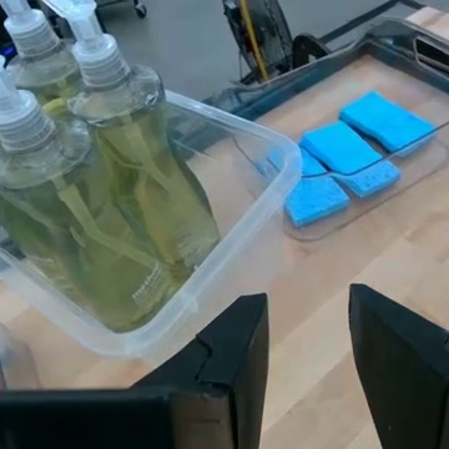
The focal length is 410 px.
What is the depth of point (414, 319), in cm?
8.2
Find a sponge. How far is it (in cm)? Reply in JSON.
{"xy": [383, 120], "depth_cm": 48.8}
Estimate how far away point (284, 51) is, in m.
1.531
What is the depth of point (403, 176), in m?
0.461
